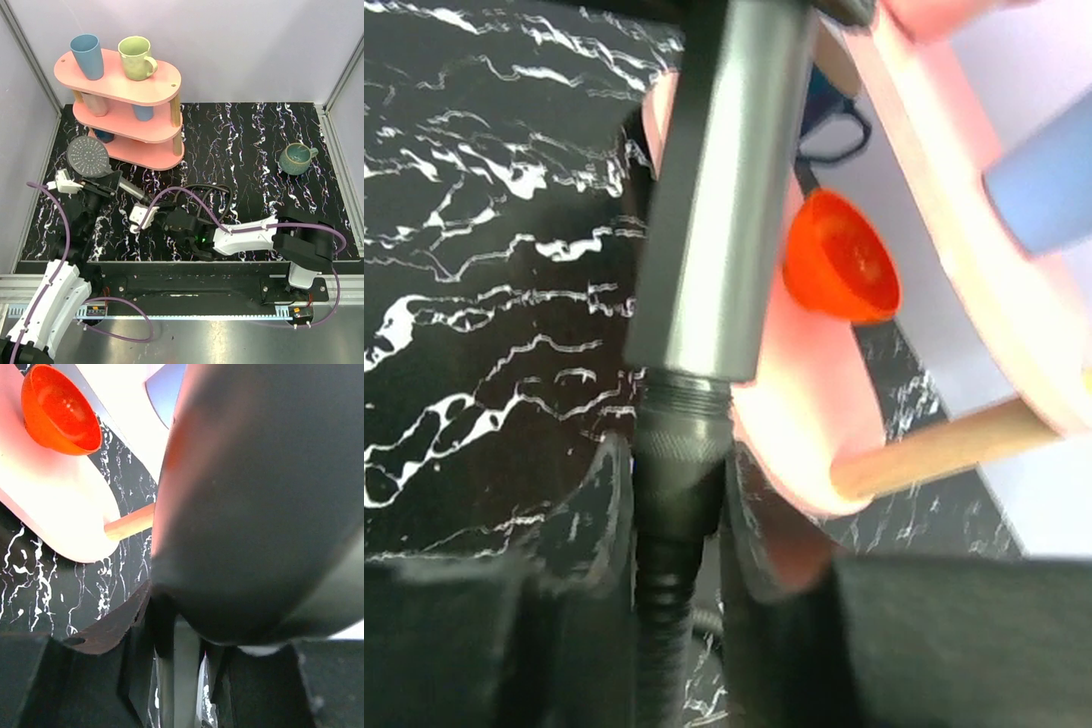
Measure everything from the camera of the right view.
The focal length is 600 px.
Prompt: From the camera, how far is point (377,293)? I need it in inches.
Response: 10.7 in.

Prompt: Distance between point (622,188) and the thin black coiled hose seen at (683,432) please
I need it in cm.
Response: 35.5 cm.

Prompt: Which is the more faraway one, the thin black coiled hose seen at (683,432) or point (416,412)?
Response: Point (416,412).

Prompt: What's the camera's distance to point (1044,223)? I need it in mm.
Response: 332 mm.

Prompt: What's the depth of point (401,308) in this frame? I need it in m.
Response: 0.277 m.

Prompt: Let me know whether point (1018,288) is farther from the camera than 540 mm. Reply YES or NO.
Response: NO.

